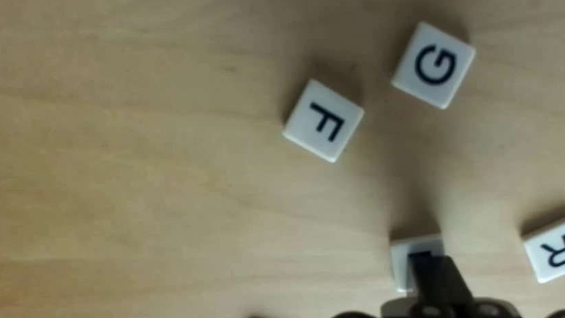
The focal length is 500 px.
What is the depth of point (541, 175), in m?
0.16
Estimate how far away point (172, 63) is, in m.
0.14
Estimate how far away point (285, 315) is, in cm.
18.2
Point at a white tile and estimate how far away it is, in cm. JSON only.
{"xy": [438, 56], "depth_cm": 14.2}
